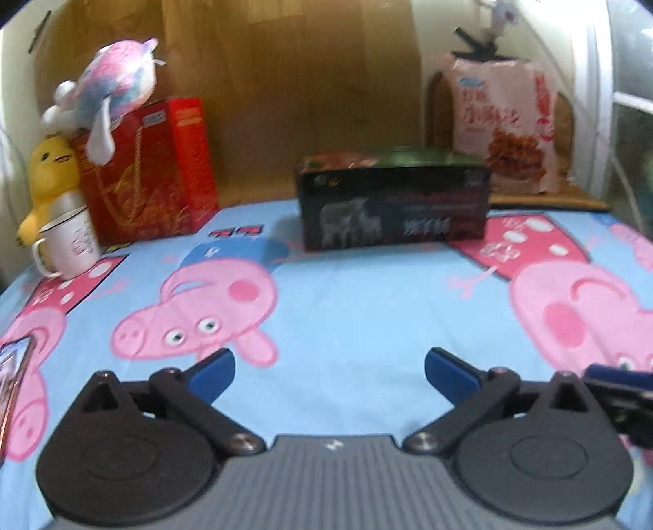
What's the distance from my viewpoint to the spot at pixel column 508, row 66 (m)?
Looks like 0.347 meters.

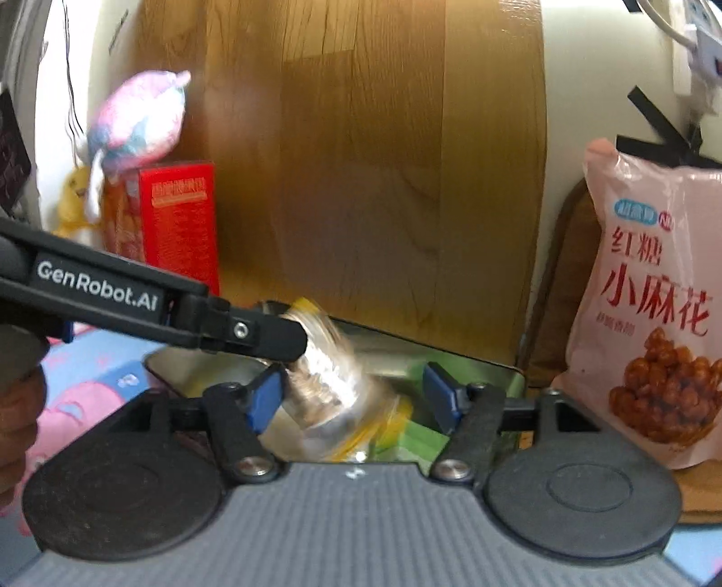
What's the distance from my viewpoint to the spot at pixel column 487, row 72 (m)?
Looks like 0.223 meters.

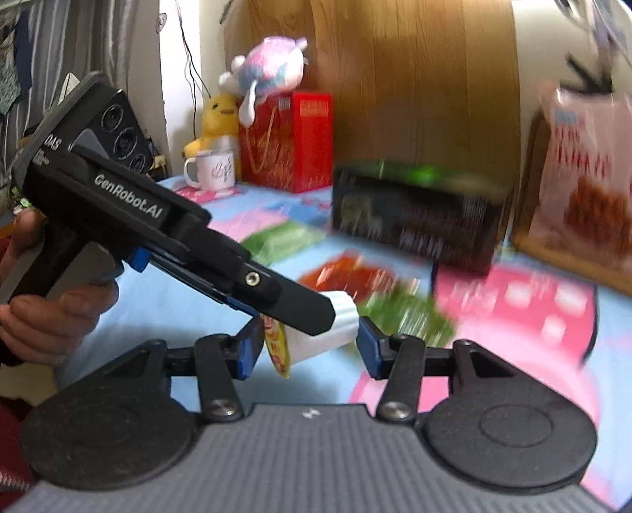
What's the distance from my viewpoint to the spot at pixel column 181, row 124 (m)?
Looks like 0.829 meters.

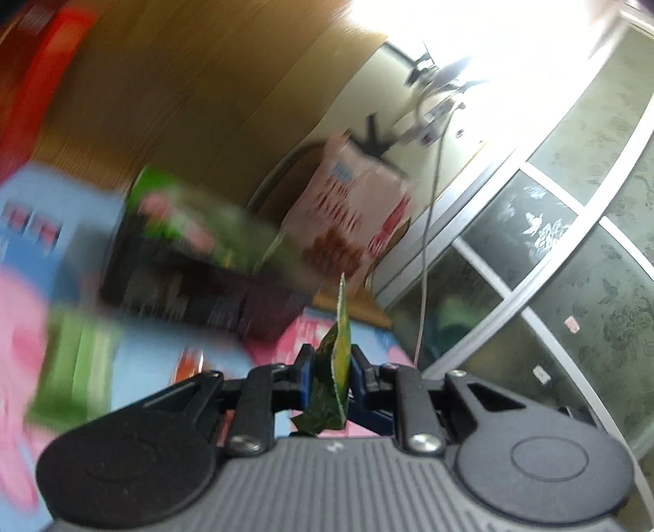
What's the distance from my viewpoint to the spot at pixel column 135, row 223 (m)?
Looks like 0.177 meters.

